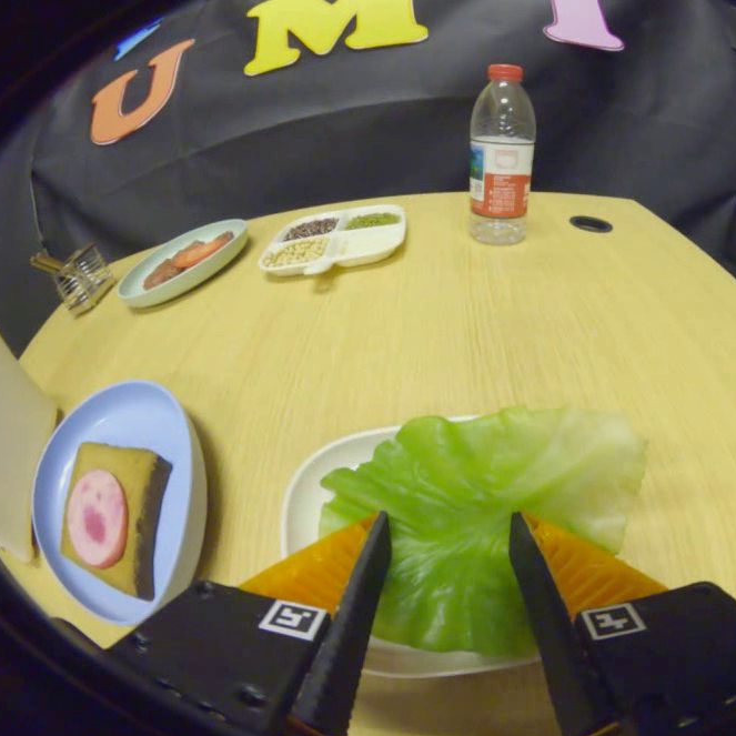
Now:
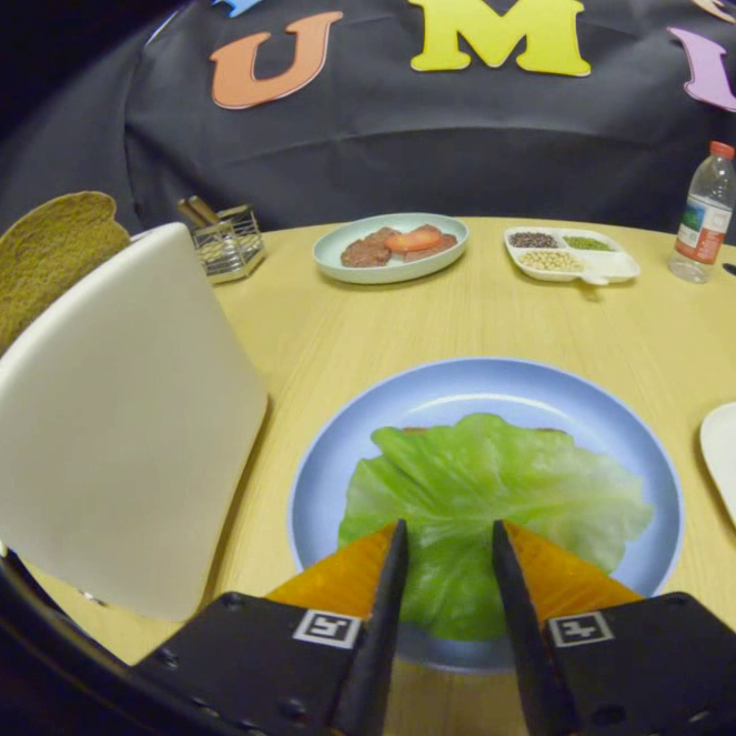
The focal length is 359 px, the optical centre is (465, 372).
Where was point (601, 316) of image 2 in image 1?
[313, 310]
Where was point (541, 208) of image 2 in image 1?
[384, 186]
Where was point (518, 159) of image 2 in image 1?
[347, 140]
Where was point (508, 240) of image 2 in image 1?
[285, 233]
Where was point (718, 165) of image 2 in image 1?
[500, 92]
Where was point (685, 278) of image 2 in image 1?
[493, 241]
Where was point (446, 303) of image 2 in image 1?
[191, 317]
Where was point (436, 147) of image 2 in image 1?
[267, 145]
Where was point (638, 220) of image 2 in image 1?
hidden
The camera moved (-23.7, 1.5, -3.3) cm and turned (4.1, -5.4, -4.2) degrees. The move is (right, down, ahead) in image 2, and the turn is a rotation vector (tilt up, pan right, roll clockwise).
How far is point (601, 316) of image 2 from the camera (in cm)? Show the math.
Match in image 1: (313, 310)
Lens distortion: too large to triangulate
Depth by eye ≈ 33.7 cm
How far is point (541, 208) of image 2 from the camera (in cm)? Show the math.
Match in image 1: (384, 186)
Lens distortion: too large to triangulate
Depth by eye ≈ 65.3 cm
